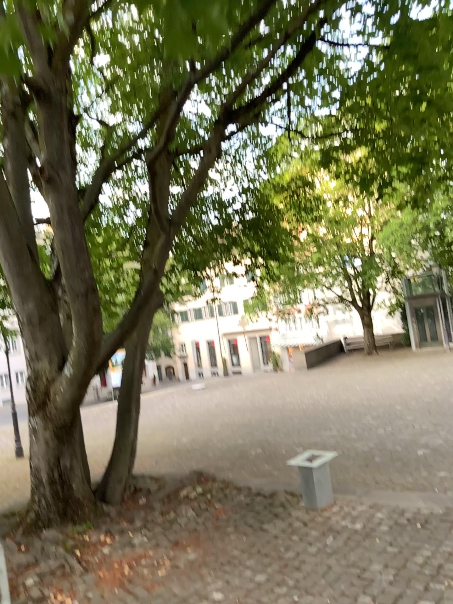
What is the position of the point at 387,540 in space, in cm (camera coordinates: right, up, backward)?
(109, -164, -344)

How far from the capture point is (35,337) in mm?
4301

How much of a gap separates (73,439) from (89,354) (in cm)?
100

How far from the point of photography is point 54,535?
4.18 meters

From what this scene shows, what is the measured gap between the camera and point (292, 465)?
14.2 ft

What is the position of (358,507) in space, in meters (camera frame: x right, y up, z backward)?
(1.06, -1.67, -4.07)

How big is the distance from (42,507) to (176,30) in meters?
4.32

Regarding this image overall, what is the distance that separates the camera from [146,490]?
492 cm

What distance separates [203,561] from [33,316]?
2367 mm

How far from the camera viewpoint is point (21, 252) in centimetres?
425

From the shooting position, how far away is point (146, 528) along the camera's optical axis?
4203mm

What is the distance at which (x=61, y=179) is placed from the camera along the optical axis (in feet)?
11.6

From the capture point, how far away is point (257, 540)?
12.2 feet

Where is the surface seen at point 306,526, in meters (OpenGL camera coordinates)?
(0.61, -1.73, -3.85)

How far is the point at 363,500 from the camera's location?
420cm
